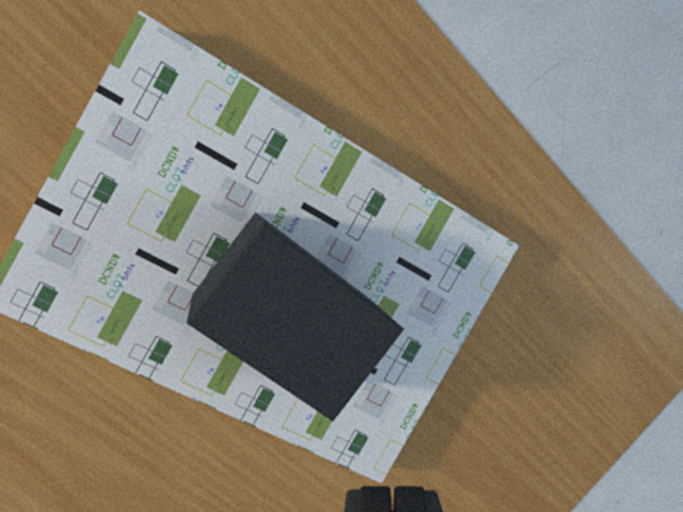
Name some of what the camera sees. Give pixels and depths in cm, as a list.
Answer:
- box (291, 318): 22.2 cm
- book (186, 203): 25.9 cm

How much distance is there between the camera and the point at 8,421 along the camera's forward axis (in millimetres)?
276

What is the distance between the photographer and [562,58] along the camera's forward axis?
0.31 m

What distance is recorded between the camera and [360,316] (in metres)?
0.23

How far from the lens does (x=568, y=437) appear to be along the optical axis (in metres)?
0.34

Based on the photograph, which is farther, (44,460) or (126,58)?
(44,460)

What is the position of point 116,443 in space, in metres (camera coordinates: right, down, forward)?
(-0.112, 0.094, 0.288)

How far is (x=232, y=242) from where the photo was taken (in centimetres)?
26.3

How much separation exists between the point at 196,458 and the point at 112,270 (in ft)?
0.36

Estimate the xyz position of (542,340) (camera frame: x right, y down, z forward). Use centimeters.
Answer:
(11.5, 4.8, 32.9)

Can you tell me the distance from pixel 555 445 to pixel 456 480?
6.4 cm

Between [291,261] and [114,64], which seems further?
[114,64]

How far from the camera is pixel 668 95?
1.060 feet

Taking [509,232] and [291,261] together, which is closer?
[291,261]

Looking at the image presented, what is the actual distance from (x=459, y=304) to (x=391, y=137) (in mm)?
92

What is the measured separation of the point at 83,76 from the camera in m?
0.26

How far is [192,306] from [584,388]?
0.777ft

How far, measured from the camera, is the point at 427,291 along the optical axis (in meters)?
0.29
